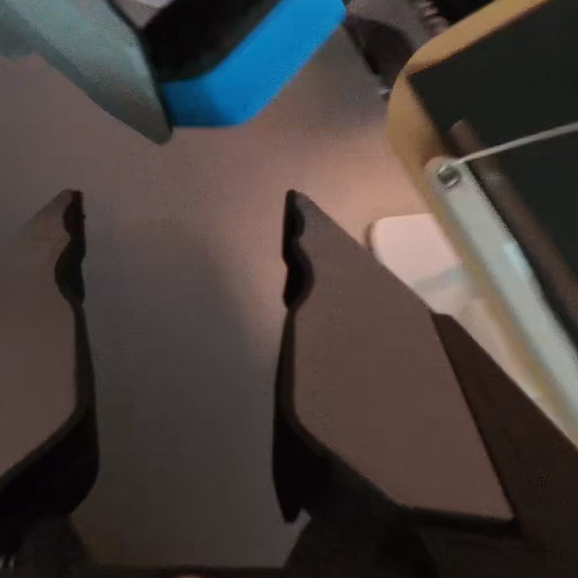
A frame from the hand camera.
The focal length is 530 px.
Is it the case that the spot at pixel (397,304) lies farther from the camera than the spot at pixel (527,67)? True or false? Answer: false
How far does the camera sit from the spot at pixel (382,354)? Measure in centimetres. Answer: roughly 8.9 cm
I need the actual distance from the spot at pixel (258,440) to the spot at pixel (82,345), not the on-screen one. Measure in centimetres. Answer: roughly 17.7 cm
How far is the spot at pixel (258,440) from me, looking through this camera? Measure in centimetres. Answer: roughly 24.8 cm
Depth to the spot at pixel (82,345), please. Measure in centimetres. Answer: roughly 8.2 cm
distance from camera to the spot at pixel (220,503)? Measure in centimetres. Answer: roughly 22.3 cm
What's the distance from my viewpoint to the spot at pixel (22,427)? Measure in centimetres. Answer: roughly 6.7 cm
